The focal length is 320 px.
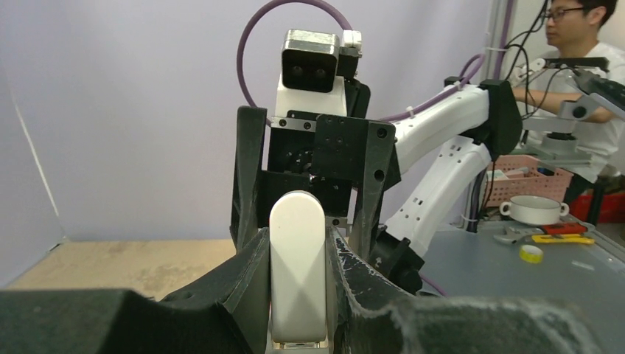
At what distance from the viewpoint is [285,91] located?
10.21 inches

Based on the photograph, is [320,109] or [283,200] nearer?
[283,200]

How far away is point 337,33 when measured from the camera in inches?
25.38

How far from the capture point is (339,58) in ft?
0.784

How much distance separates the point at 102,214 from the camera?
0.788 metres

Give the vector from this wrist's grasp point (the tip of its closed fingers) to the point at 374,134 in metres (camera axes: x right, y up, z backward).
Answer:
(0.051, 0.059, -0.090)

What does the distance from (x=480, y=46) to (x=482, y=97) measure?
1.022 ft

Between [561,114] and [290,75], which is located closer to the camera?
[290,75]

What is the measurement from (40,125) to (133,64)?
0.272 metres

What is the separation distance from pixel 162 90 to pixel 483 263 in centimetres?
77.9

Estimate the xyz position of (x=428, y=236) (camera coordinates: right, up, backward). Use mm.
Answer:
(167, -84, -473)

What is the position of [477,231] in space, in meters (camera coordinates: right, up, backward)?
(0.392, -0.127, -0.772)

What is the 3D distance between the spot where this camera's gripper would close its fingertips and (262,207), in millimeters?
104

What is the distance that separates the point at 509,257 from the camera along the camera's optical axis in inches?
26.64

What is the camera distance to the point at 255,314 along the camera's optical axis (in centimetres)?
8.9

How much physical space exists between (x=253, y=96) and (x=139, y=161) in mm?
316

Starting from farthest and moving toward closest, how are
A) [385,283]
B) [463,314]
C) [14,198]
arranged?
1. [14,198]
2. [385,283]
3. [463,314]

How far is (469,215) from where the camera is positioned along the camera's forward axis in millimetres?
771

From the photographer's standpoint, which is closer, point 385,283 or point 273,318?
point 385,283

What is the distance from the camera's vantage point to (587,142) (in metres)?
1.210

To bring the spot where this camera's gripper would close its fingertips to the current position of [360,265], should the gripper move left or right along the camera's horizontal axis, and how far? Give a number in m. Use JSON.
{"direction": "right", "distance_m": 0.021}

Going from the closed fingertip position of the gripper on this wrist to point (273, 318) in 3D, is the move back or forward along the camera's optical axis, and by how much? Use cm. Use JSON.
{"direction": "back", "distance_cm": 3.6}

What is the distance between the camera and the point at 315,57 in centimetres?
23.0

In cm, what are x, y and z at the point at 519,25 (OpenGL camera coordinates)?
(40.6, 30.9, -62.7)

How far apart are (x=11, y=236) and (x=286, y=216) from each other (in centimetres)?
85.0

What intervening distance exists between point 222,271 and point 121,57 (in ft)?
2.425

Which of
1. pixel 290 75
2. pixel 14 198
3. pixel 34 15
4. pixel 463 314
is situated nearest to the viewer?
pixel 463 314
